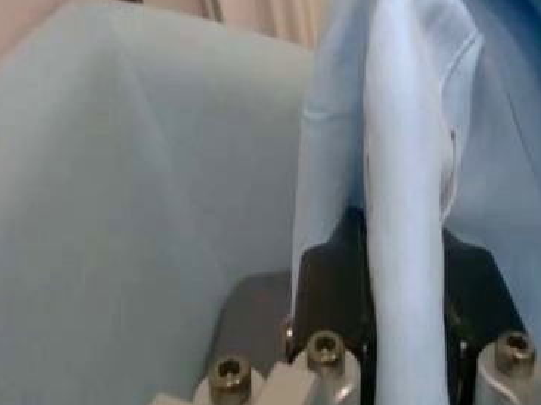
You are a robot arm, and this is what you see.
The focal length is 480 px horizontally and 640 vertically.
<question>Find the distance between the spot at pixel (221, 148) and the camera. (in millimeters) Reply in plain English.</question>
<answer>Looking through the camera, the spot at pixel (221, 148) is about 666 millimeters away.</answer>
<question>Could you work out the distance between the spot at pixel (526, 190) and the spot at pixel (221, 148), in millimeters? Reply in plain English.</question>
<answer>The spot at pixel (221, 148) lies at a distance from the spot at pixel (526, 190) of about 538 millimeters.</answer>
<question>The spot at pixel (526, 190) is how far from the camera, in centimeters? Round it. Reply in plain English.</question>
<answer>From the lens, the spot at pixel (526, 190) is about 15 centimeters away.</answer>
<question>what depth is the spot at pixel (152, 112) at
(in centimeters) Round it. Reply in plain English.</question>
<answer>The spot at pixel (152, 112) has a depth from the camera of 65 centimeters.</answer>
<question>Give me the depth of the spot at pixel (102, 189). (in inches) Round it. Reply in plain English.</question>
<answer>The distance between the lens and the spot at pixel (102, 189) is 23 inches.</answer>
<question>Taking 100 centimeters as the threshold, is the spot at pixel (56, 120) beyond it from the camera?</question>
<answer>no</answer>
